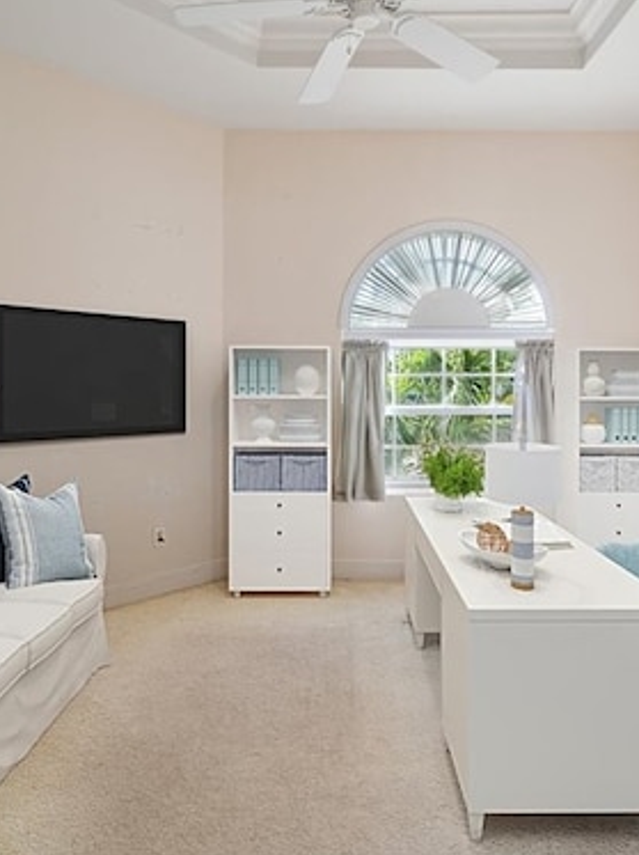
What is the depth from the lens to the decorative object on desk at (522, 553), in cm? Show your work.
Edges: (521, 505), (523, 590)
True size across the line of sight ≈ 26.3 cm
Apparent size = √((523 − 521)² + (590 − 505)²) = 85 px
Focal length ≈ 720 px
Depth = focal length × true size / apparent size = 720 × 26.3 / 85 = 222.8 cm
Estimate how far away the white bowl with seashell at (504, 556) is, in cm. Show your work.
Edges: (459, 537), (546, 556)
True size across the line of sight ≈ 30.1 cm
Apparent size = √((546 − 459)² + (556 − 537)²) = 89 px
Depth = focal length × true size / apparent size = 720 × 30.1 / 89 = 243.5 cm
